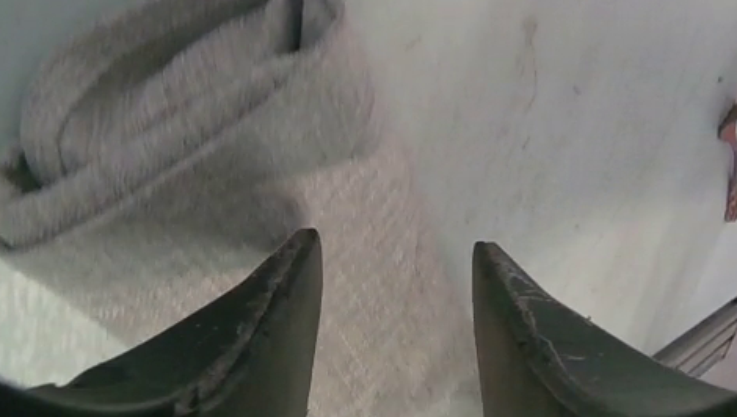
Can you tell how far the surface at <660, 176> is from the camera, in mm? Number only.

416

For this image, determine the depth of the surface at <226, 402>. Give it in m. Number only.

0.071

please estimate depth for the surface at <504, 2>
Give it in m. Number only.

0.231

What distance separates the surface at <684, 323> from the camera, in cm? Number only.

62.2

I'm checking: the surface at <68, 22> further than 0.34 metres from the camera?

Nope.

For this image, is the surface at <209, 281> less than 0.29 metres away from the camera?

Yep.

